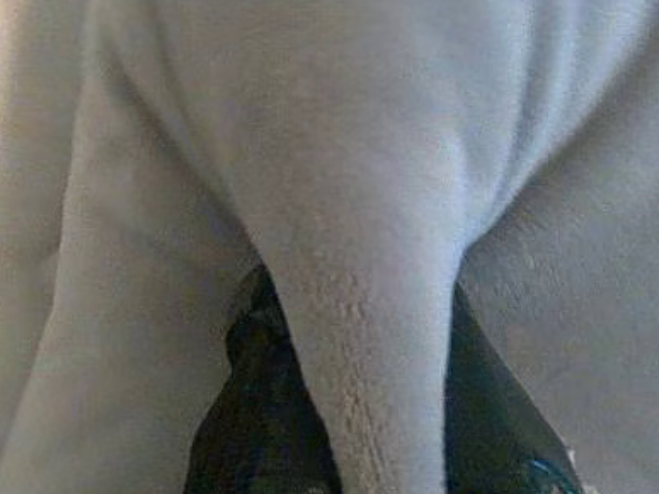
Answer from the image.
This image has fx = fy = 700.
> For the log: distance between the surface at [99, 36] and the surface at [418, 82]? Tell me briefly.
Best guess: 2.6 inches.
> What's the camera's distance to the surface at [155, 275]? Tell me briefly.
Its depth is about 4.4 inches.
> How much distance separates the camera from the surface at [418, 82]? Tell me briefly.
Looks like 2.8 inches.
